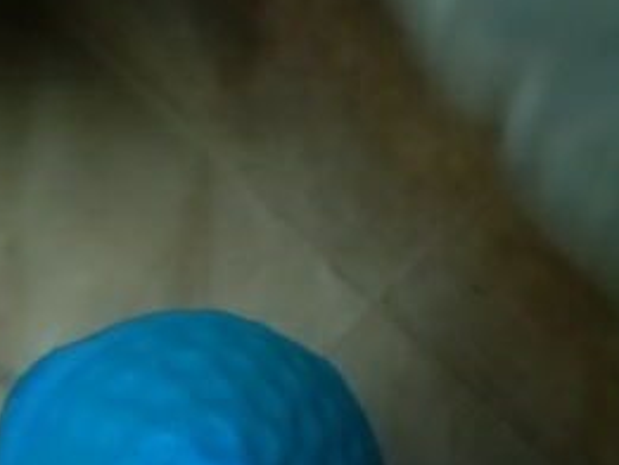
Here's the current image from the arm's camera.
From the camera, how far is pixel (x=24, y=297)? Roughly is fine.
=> 12 cm from the camera.
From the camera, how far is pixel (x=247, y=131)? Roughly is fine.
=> 13 cm from the camera.
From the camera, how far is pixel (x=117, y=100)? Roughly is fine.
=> 13 cm from the camera.
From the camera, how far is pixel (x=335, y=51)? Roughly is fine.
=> 13 cm from the camera.
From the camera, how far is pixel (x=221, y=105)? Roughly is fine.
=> 13 cm from the camera.
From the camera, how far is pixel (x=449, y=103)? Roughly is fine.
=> 13 cm from the camera.
